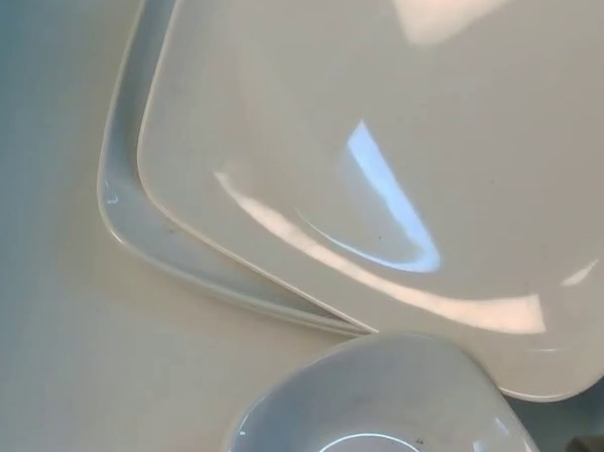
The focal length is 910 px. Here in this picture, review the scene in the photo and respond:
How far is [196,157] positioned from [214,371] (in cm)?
10.4

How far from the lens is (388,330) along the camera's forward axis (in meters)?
0.375

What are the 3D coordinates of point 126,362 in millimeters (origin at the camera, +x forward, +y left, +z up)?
(402, 78, -61)

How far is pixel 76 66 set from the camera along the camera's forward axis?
1.560 feet

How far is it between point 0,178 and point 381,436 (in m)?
0.217

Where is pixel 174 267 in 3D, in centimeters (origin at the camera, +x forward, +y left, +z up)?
(40.1, 5.6, -1.8)

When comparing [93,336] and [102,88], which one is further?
[102,88]

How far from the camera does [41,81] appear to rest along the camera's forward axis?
467mm

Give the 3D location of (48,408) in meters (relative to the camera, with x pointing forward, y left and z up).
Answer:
(0.385, 0.108, -0.078)

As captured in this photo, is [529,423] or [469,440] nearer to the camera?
[469,440]

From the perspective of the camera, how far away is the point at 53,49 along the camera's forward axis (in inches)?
18.82

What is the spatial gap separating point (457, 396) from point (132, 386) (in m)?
0.141

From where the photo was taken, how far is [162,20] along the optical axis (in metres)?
0.463

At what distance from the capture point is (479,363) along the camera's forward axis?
0.394 meters

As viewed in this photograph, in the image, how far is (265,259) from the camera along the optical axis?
420 mm

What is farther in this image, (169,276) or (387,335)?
(169,276)

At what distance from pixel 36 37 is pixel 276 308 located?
0.655 feet

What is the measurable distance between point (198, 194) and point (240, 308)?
0.187ft

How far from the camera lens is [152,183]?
0.421m

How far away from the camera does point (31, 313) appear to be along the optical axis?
15.92 inches

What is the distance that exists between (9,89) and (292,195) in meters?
0.155
